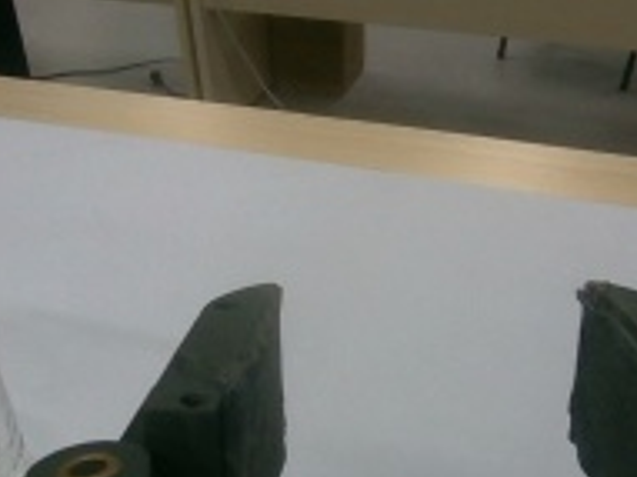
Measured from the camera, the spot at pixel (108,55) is 247 cm away.
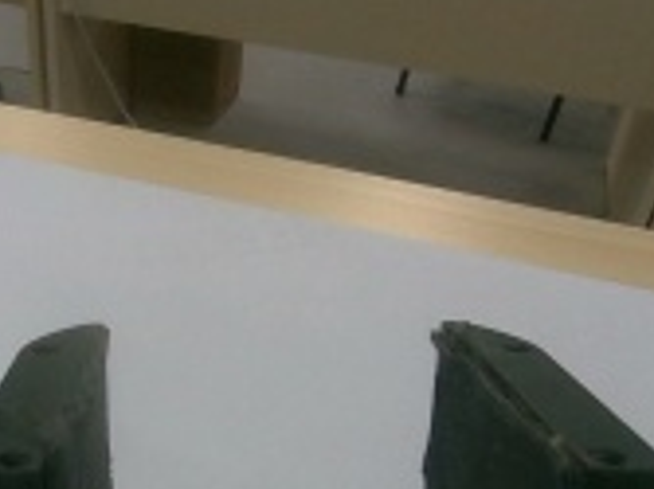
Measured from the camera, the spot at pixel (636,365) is 29 cm away.
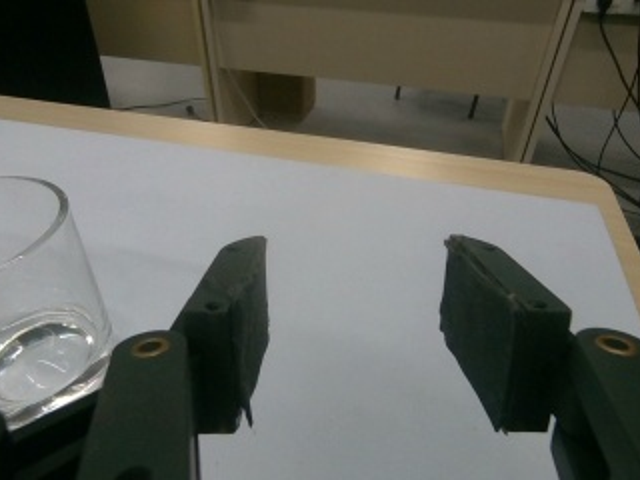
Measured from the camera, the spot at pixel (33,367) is 16 cm away.
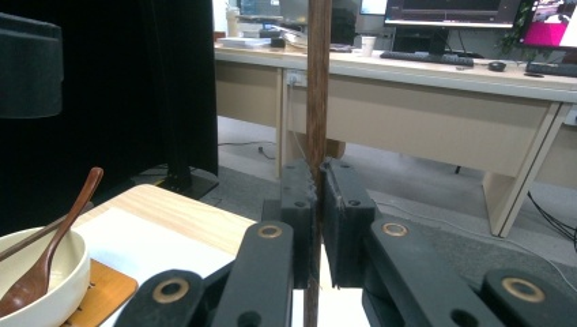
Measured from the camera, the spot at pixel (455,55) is 162 cm away.
